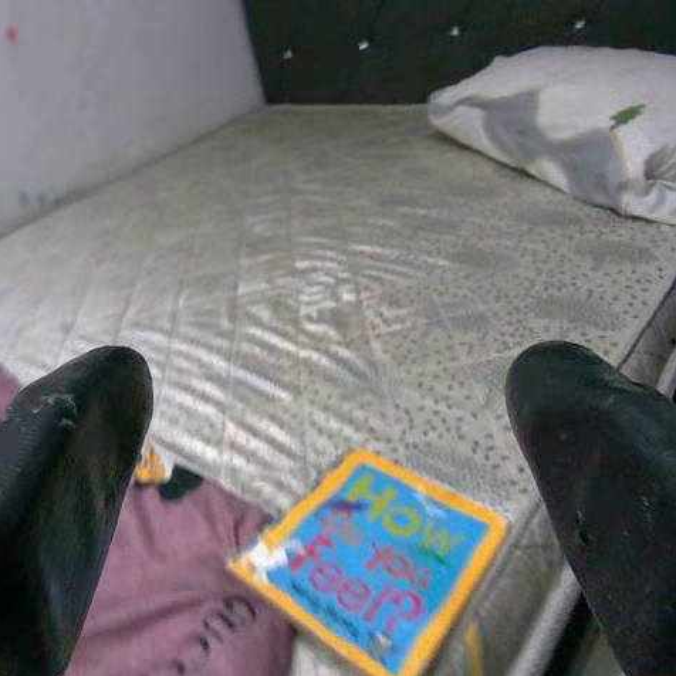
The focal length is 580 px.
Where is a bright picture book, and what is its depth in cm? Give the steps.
Position in the image: (375, 558)
Edge pixels: (296, 504), (460, 612)
Span in pixels = sqrt((460 - 296)**2 + (612 - 504)**2) = 196 px
True span ~ 15.9 cm
Depth = focal length * true span / span in pixels = 580 * 15.9 / 196 = 47.1 cm
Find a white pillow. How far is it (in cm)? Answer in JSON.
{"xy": [590, 120], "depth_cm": 88.6}
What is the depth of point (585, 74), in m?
0.954
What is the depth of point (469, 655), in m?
0.418
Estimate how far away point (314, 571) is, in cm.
45.6
